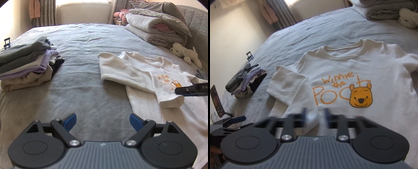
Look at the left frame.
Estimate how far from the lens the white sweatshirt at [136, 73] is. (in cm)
27.3 centimetres
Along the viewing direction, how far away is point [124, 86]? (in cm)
24.8 centimetres
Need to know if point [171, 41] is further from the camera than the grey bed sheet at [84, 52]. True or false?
true
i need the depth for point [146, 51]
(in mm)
491 millimetres
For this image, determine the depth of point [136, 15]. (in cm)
75.5 centimetres
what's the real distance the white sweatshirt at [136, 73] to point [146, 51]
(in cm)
32.3 centimetres
